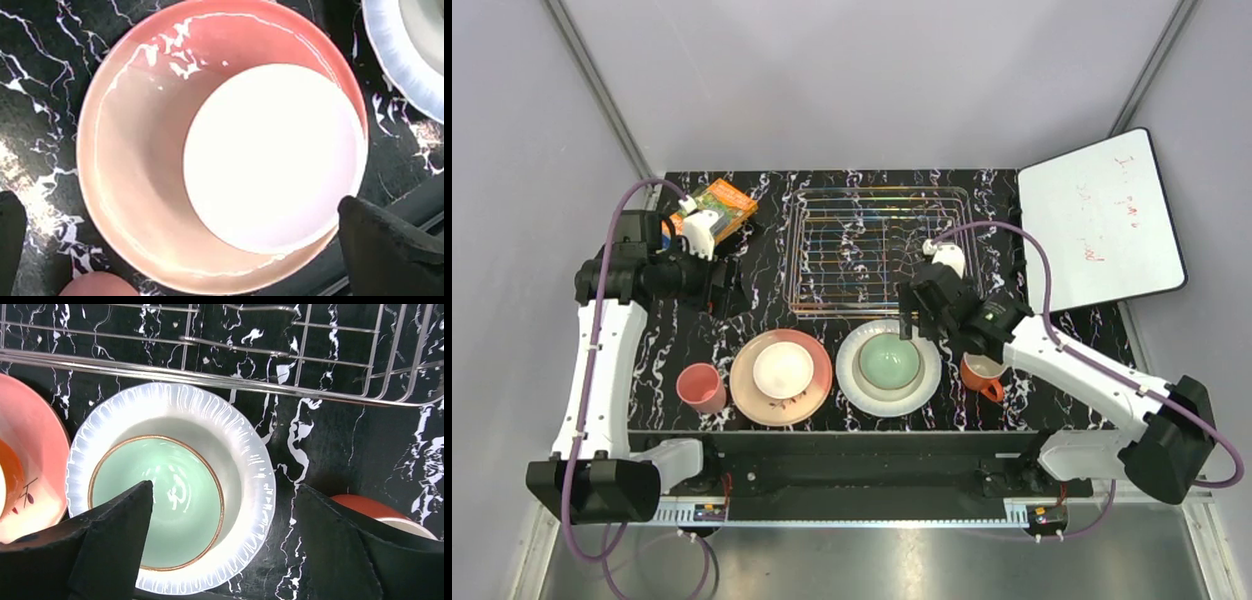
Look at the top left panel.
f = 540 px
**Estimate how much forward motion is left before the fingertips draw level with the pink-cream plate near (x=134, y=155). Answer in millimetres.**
about 142 mm

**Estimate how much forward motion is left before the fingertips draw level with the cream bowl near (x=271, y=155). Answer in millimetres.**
about 126 mm

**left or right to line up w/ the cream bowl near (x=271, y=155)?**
right

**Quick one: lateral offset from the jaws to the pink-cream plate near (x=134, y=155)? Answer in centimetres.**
3.6 cm to the left

